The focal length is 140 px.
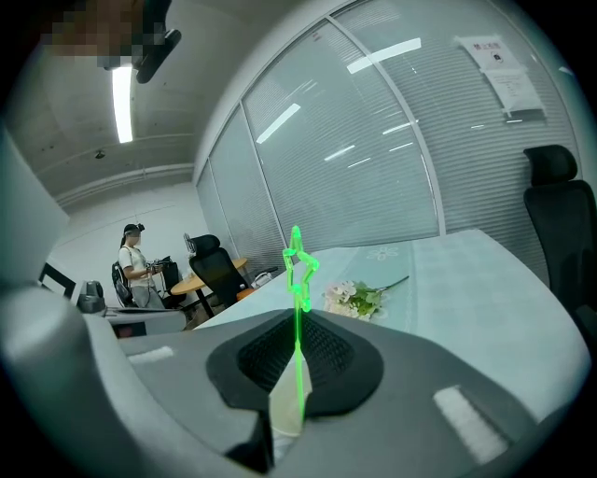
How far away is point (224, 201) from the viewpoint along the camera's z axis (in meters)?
1.821

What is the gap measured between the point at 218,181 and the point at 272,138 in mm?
1231

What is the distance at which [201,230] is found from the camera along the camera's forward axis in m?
2.643

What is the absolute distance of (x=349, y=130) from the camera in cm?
65.0

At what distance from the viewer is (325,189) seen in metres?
0.865

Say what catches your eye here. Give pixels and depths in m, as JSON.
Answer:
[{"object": "stick", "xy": [298, 266], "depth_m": 0.836}]

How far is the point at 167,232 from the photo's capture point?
223.3 cm

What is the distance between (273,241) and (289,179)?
0.611 meters

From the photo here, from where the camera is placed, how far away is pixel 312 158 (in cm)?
84.9

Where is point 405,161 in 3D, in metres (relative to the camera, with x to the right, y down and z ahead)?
(0.517, -0.372, 0.542)

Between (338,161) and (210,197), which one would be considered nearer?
(338,161)

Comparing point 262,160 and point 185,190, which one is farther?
point 185,190

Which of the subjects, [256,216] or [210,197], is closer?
[256,216]

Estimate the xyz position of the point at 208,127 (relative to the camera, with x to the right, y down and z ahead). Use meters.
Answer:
(-1.366, -1.683, 1.595)

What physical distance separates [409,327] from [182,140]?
12.851ft

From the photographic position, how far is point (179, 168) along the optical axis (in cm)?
211.7

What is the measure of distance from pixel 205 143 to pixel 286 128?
179.0cm

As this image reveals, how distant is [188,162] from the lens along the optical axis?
248.0cm
